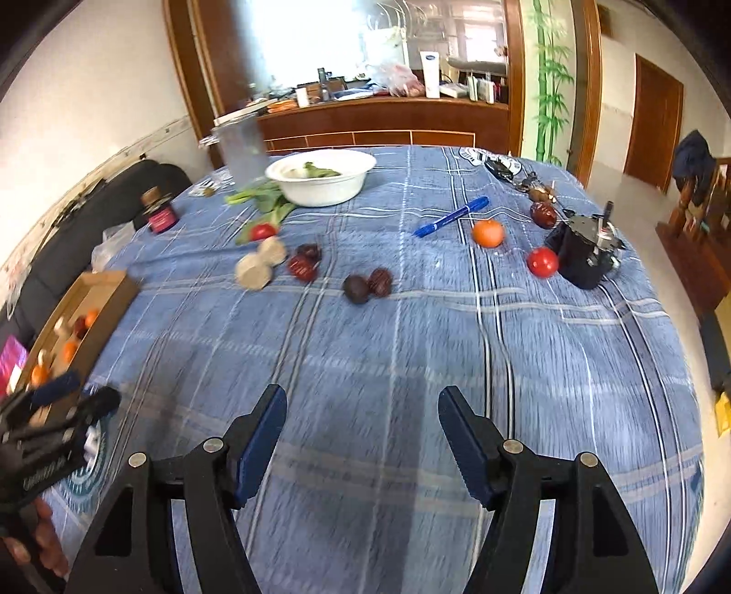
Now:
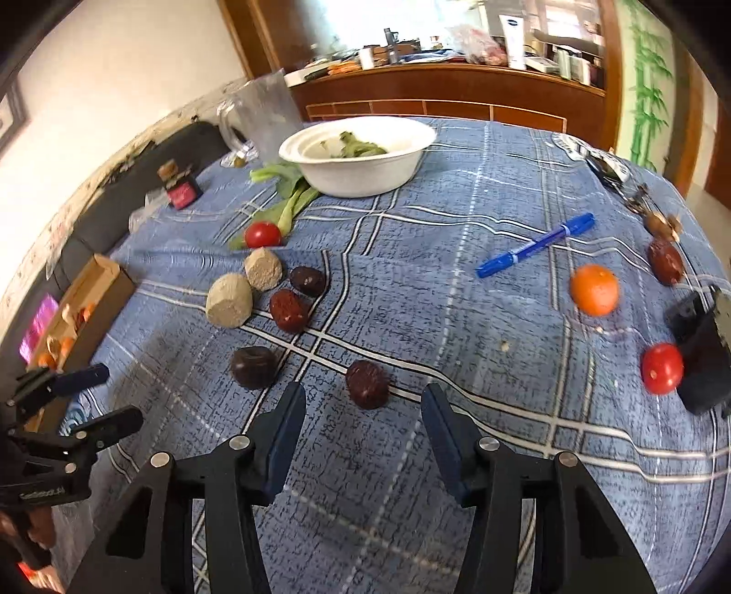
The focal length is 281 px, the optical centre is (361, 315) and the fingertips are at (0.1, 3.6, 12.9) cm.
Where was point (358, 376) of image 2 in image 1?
[356, 281]
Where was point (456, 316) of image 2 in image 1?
[406, 254]
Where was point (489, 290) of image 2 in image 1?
[423, 239]
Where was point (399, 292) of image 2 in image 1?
[370, 250]
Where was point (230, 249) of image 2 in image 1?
[237, 244]
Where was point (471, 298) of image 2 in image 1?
[413, 243]
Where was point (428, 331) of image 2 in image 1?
[392, 266]
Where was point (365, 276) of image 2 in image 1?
[346, 244]
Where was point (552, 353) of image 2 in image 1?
[465, 264]
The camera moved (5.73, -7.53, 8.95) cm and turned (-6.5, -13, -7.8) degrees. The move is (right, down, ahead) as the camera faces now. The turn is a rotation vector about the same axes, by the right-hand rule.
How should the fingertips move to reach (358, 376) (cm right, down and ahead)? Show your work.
Match in image 1: (356, 281)
Lens distortion: small
Corrected for the turn = (356, 281) rotated by (6.5, 13, 7.8) degrees = (428, 251)
Parallax in y = 251 - 376 = -125 px
Pixels from centre = 251 - 315 = -64 px
Depth = (focal length * move down - pixels from centre * move ahead) / parallax = (281 * (-7.53) - (-64) * 8.95) / (-125) = (-2115.93 - (-572.8)) / (-125) = -1543.13 / (-125) = 12.3 cm
Right of the camera = (x - centre x) * depth / focal length = (358 - 361) * 12.3 / 281 = -0.1 cm
Down from the camera = (y - centre y) * depth / focal length = (376 - 315) * 12.3 / 281 = 2.7 cm
From the fingertips = (right, down, depth) - fingertips = (-0.1, 2.7, 12.3) - (0.1, 3.6, 12.9) = (-0.2, -0.9, -0.6) cm
Between the fingers? maybe
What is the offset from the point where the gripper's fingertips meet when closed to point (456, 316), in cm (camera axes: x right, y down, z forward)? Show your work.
Match in image 1: (406, 254)
Lens distortion: small
Corrected for the turn = (406, 254) rotated by (6.5, 13, 7.8) degrees = (489, 226)
Parallax in y = 226 - 316 = -90 px
Pixels from centre = 226 - 315 = -89 px
Depth = (focal length * move down - pixels from centre * move ahead) / parallax = (281 * (-7.53) - (-89) * 8.95) / (-90) = (-2115.93 - (-796.55)) / (-90) = -1319.38 / (-90) = 14.7 cm
Right of the camera ~ 5.2 cm
Down from the camera ~ 0.1 cm
From the fingertips = (right, down, depth) - fingertips = (5.2, 0.1, 14.7) - (0.1, 3.6, 12.9) = (5.1, -3.5, 1.8) cm
Between the fingers? no
